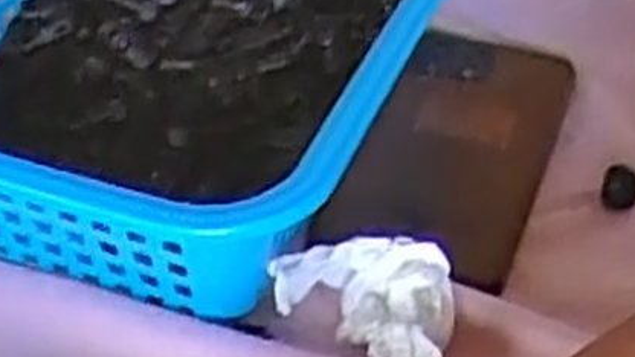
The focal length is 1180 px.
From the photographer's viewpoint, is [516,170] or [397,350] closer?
[397,350]

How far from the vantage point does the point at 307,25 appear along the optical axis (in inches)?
21.16

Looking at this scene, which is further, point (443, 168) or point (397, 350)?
point (443, 168)

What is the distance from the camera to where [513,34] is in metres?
0.595

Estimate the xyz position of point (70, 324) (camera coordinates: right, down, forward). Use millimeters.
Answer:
(-88, 52, 421)

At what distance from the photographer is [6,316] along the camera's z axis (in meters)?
0.425

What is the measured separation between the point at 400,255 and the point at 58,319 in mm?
125

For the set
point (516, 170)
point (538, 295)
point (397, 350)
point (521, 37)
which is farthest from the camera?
point (521, 37)

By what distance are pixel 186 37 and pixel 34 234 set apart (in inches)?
5.27

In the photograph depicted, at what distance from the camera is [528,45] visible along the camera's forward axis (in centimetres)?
58.8

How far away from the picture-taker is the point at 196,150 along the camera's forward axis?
0.496 meters

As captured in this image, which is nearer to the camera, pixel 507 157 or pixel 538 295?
pixel 538 295

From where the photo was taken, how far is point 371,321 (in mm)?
431

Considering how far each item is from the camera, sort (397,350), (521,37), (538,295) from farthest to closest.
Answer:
(521,37) → (538,295) → (397,350)

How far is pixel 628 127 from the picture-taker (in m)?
0.533

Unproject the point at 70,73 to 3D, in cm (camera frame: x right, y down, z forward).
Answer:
(-10.8, -4.6, 51.3)

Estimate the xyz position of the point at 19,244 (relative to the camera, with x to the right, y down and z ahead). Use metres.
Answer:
(-0.110, 0.025, 0.432)

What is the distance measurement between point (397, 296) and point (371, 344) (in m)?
0.024

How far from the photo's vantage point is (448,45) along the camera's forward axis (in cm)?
56.4

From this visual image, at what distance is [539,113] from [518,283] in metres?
0.109

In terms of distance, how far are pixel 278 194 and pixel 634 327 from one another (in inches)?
4.41

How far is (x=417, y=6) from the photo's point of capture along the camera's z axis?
0.465 m

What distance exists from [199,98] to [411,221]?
0.102 m
